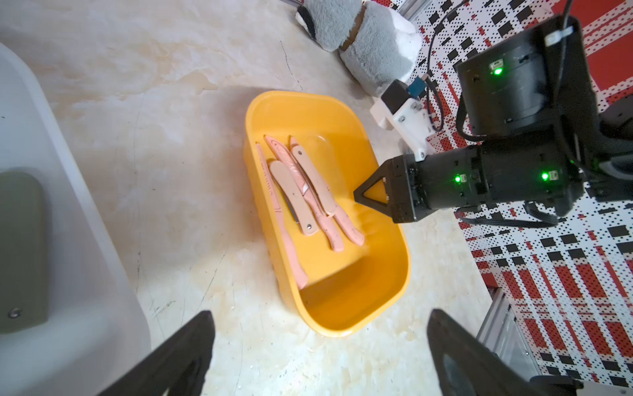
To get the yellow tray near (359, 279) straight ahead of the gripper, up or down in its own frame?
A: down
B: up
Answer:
A
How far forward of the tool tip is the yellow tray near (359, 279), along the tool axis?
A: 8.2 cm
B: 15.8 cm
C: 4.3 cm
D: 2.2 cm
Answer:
B
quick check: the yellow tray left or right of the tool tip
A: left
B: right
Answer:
B
